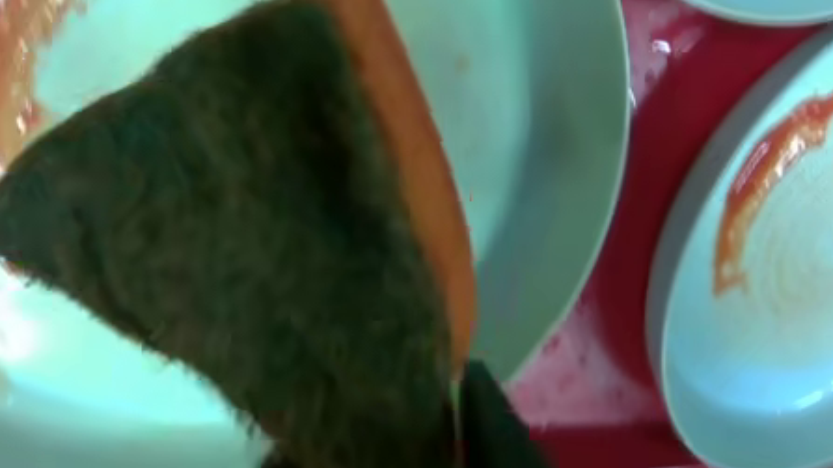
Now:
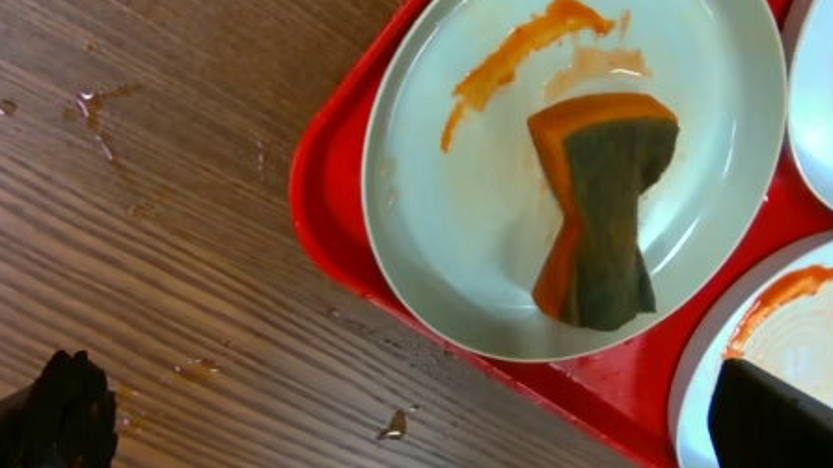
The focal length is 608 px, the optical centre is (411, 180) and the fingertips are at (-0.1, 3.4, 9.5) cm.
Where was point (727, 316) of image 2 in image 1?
[684, 240]
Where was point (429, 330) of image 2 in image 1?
out of view
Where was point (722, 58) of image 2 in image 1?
out of view
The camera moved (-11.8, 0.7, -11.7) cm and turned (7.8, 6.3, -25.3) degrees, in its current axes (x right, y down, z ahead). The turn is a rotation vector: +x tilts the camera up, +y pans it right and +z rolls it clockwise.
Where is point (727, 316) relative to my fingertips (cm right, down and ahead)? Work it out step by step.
Match in image 1: (684, 240)
Lens distortion: small
Without the rotation = (684, 240) rotated by (-7.8, -6.3, 25.3) degrees = (548, 416)
Parallax in x = 548 - 727 = -179 px
Pixels from centre = 548 - 411 = 137 px
Depth = (focal length · move right - pixels from centre · move ahead) / parallax = (608 · (-11.8) - 137 · (-11.7)) / (-179) = (-7174.4 - (-1602.9)) / (-179) = -5571.5 / (-179) = 31.1 cm
Right of the camera ≈ 16.4 cm
Down from the camera ≈ 7.0 cm
Offset = (right, down, depth) - fingertips = (16.4, 7.0, 31.1) - (-0.1, 3.4, 9.5) = (16.5, 3.6, 21.6) cm
Is that point where the fingertips would close? no
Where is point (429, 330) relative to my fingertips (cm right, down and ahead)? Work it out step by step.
Match in image 1: out of view, so can't triangulate
Estimated depth ≈ 25.2 cm
Right of the camera = (x - centre x) · depth / focal length = (429 - 411) · 25.2 / 608 = 0.7 cm
Down from the camera = (y - centre y) · depth / focal length = (330 - 180) · 25.2 / 608 = 6.2 cm
Offset = (right, down, depth) - fingertips = (0.7, 6.2, 25.2) - (-0.1, 3.4, 9.5) = (0.8, 2.8, 15.7) cm
Is that point where the fingertips would close? no
